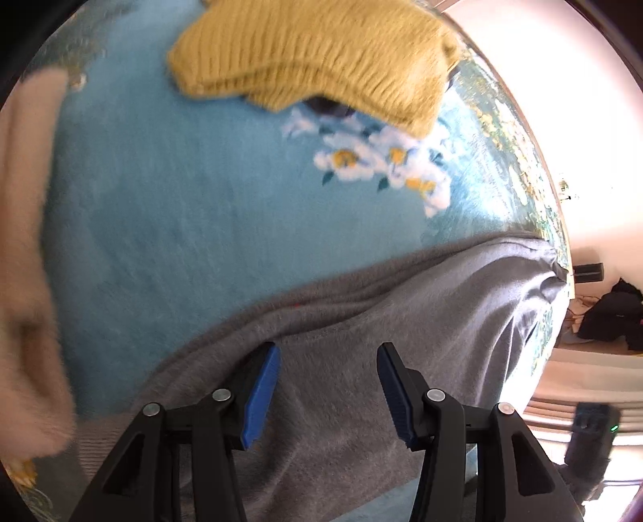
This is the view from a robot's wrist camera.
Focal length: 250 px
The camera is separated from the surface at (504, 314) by 231 millimeters.
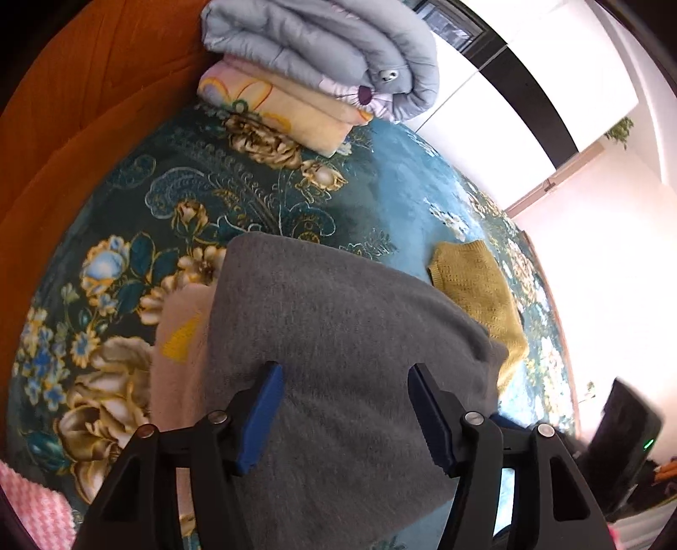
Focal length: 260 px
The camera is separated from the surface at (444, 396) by 88 millimeters.
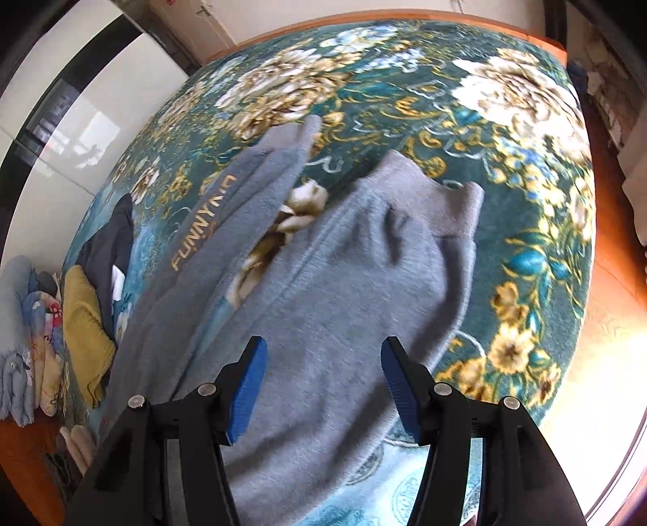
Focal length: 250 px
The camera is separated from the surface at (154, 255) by 359 millimeters.
